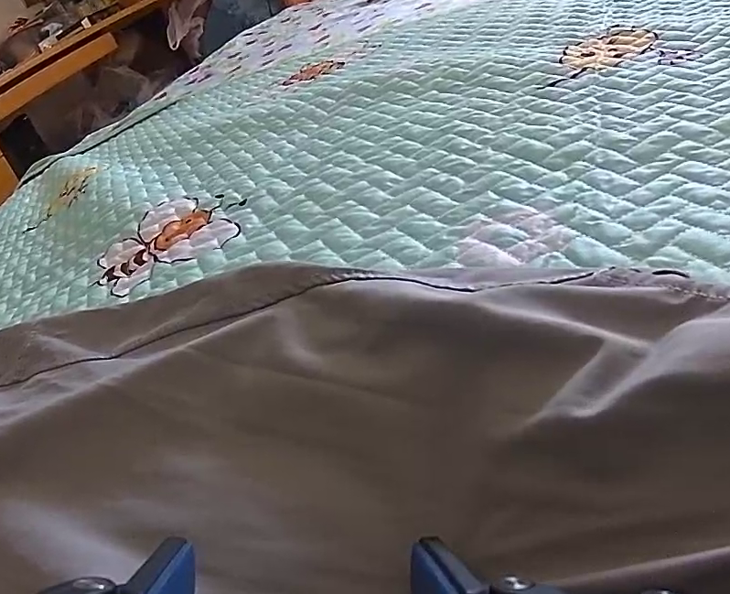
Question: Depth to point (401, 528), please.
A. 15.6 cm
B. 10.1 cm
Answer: A.

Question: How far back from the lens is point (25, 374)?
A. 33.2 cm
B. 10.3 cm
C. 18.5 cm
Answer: A.

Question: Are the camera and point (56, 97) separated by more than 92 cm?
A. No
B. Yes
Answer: B.

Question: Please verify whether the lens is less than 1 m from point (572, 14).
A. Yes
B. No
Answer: A.

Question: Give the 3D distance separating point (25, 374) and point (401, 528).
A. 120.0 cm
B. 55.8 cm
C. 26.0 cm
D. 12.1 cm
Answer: C.

